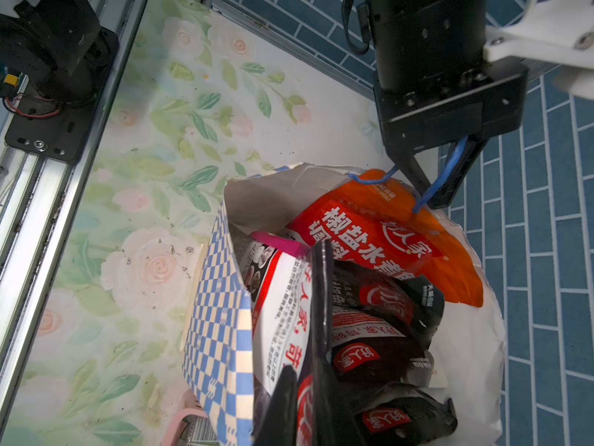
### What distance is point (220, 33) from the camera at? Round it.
48 cm.

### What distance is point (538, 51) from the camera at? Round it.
12 cm.

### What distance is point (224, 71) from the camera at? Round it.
47 cm.

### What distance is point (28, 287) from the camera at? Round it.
31 cm.

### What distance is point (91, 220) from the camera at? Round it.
35 cm.

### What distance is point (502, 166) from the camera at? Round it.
56 cm.

